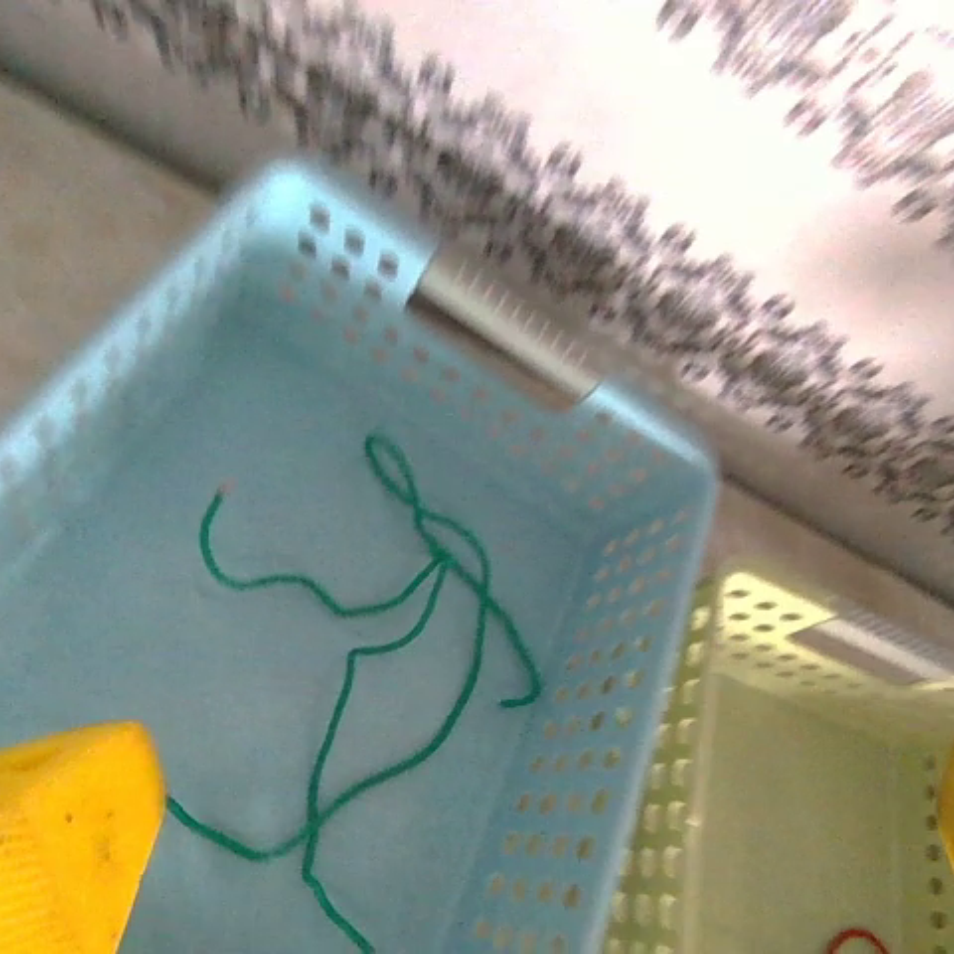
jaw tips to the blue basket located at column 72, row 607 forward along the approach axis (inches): 5.7
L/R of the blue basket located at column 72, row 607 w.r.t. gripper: left
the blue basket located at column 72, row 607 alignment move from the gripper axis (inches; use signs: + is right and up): -6.3, -3.1
